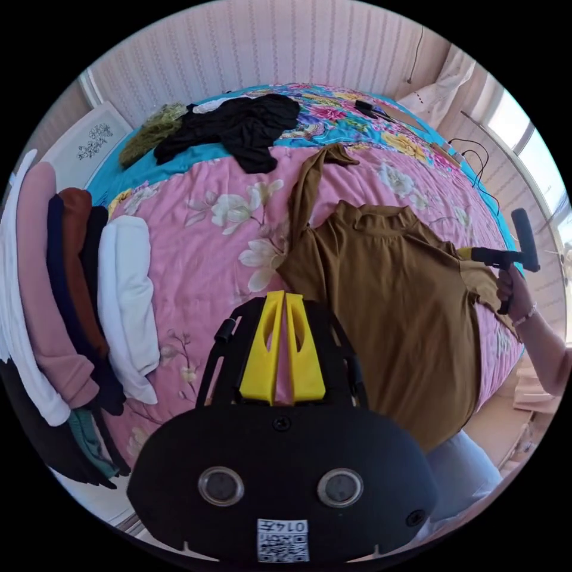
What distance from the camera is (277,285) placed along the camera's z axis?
0.272 metres

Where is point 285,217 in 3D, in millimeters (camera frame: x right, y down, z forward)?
(-4, -140, 299)

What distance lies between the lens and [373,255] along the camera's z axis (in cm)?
28.1

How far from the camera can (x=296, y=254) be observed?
0.801 ft

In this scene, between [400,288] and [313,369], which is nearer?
[313,369]

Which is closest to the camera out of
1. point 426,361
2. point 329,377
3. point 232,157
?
point 329,377

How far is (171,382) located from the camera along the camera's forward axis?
220 millimetres

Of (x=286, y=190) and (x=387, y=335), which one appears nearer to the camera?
(x=387, y=335)

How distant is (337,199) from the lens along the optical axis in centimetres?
30.4

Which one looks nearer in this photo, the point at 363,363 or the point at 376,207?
the point at 363,363

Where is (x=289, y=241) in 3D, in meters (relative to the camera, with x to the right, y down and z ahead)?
(0.004, -0.091, 0.294)

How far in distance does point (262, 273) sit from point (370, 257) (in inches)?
7.69

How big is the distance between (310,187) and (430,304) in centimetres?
32.4

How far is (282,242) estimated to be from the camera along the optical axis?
0.294m

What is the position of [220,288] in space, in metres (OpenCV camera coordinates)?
(-0.110, -0.007, 0.266)

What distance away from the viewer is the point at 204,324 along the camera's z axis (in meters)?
0.250

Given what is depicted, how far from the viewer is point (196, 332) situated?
9.69 inches

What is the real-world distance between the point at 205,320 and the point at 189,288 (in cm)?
6.7

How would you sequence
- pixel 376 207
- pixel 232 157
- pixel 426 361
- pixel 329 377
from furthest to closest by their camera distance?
pixel 232 157
pixel 376 207
pixel 426 361
pixel 329 377

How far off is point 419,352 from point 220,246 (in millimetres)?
405

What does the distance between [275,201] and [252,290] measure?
18.3cm

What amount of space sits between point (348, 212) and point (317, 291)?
0.555 feet

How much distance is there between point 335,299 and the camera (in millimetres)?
249
